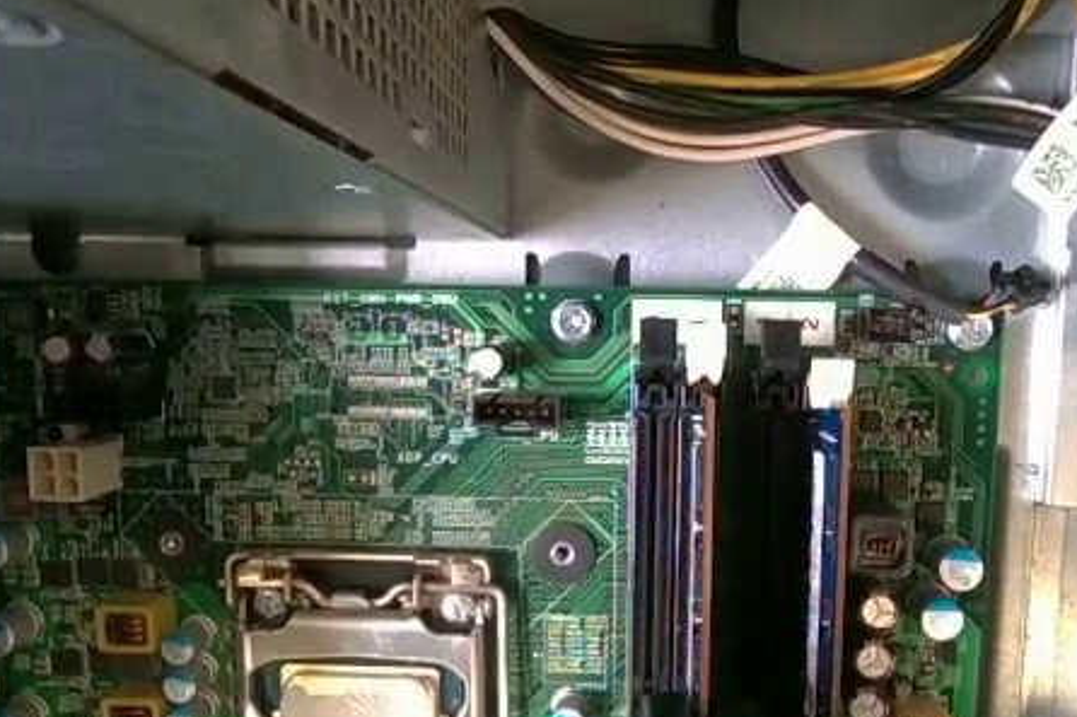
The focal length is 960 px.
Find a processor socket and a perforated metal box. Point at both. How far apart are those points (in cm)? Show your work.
Processor socket: at (370, 653), depth ≈ 17.9 cm
Perforated metal box: at (264, 3), depth ≈ 6.5 cm
Difference across the image ≈ 7.4 cm
Depth difference = 17.9 − 6.5 = 11.4 cm
Straight-line distance = √(difference across the image² + depth difference²) = √(7.4² + 11.4²) = 13.6 cm
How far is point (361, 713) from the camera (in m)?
0.180
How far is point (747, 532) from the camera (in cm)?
15.5
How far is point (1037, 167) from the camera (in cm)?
14.6
